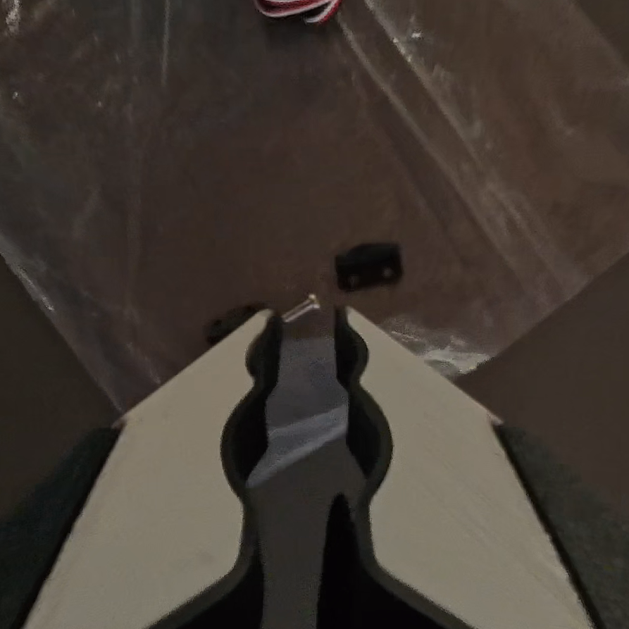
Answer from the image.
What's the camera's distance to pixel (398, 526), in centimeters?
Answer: 7.4 cm
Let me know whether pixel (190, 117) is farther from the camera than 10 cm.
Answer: yes
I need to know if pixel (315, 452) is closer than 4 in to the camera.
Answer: no
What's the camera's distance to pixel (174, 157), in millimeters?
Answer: 179 mm
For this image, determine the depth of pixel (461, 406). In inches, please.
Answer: 3.9 in
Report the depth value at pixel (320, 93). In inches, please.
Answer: 6.9 in
